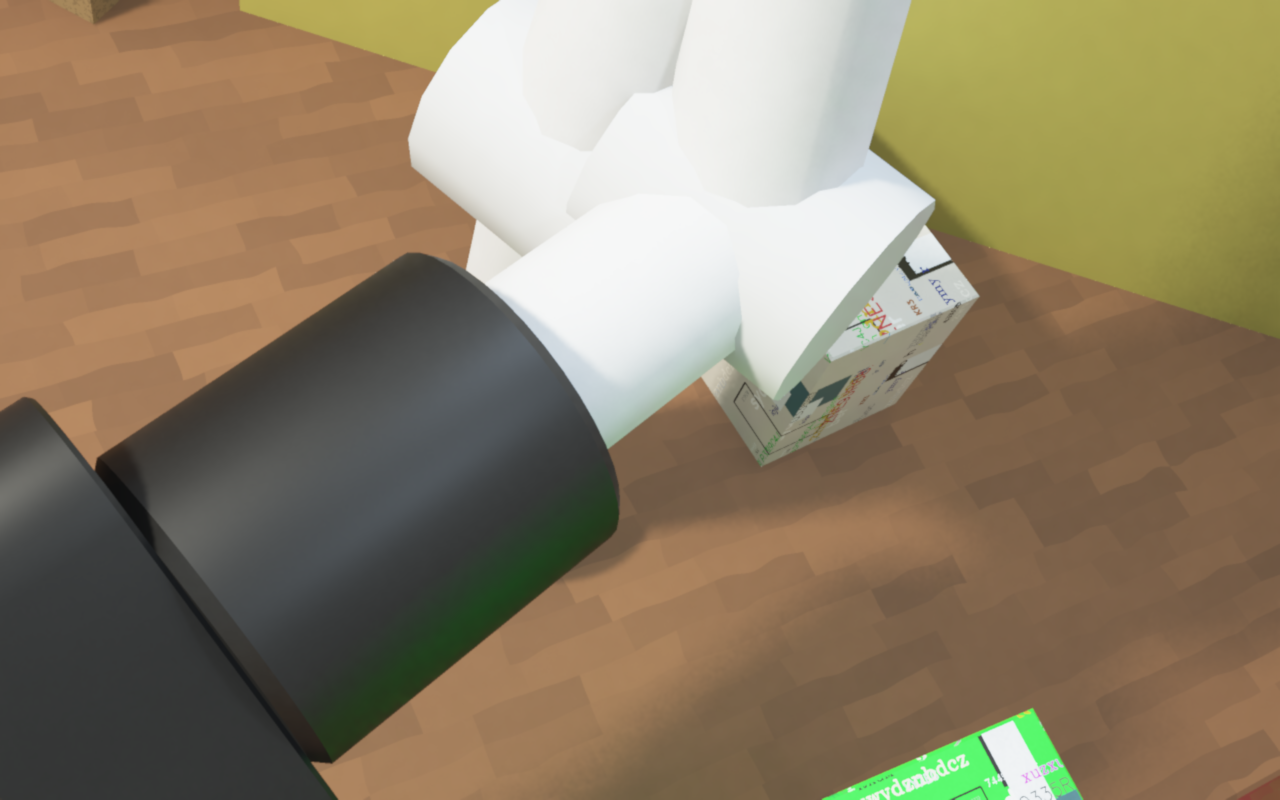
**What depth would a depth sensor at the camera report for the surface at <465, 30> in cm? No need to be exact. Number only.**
56

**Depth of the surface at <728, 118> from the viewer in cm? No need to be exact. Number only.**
28

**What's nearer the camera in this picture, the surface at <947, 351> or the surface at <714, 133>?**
surface at <714, 133>

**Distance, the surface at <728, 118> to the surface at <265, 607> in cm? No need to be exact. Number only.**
13

